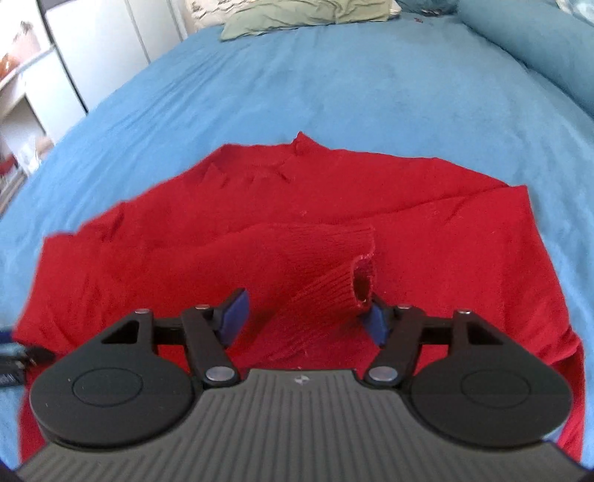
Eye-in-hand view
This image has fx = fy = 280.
Which has the larger distance to the camera, the spot at <431, 165> or the sweater at pixel <426, 237>? Not visible? Then just say 'can't see it'. -> spot at <431, 165>
